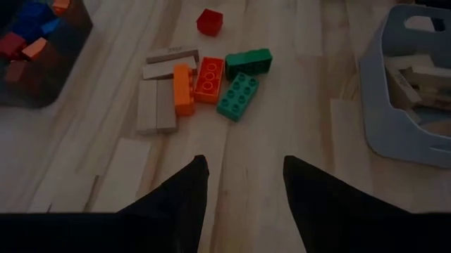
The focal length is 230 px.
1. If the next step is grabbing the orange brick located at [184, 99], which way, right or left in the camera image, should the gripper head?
left
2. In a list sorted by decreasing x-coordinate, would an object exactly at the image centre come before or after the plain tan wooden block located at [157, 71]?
before
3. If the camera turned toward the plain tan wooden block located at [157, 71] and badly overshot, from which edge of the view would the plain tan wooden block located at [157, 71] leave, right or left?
right
